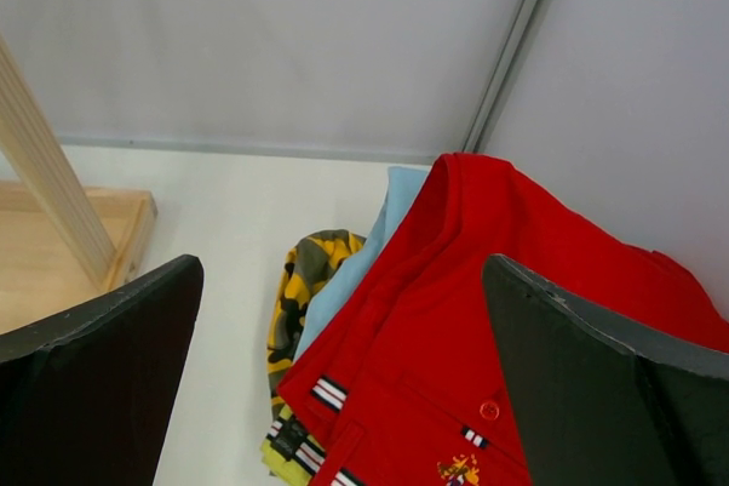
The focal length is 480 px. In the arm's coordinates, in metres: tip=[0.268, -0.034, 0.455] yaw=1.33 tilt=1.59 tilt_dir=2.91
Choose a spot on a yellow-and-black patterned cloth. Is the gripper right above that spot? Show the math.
Yellow-and-black patterned cloth: at (299, 292)
Spot straight below the gripper: (307, 468)
Error right in the image ≈ -0.018 m
Error up in the image ≈ 0.155 m
Image right, in the arm's axes = (cos(yaw), sin(yaw)) = (cos(1.33), sin(1.33)) = (0.238, 0.971)
Image up, in the arm's axes = (-sin(yaw), cos(yaw)) = (-0.971, 0.238)
Move = error right × image right + error up × image up = -0.018 × (0.238, 0.971) + 0.155 × (-0.971, 0.238) = (-0.155, 0.019) m
New position = tip + move = (0.268, -0.034) + (-0.155, 0.019) = (0.113, -0.015) m
Length of the move = √((-0.155)² + 0.019²) = 0.156 m
Lined up (within 0.02 m)? 0.156 ≥ 0.02, so no
